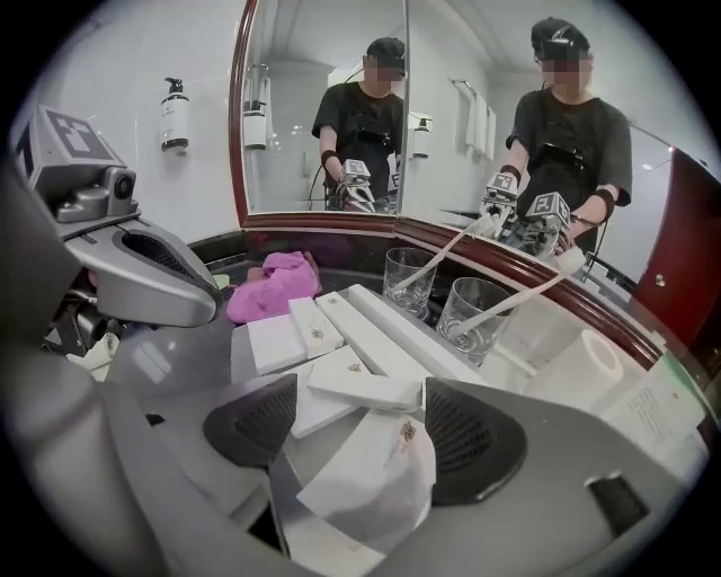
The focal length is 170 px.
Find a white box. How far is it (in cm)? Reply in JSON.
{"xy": [319, 335], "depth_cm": 14.4}
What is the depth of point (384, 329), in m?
0.166
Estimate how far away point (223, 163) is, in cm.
27.4
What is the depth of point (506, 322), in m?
0.165
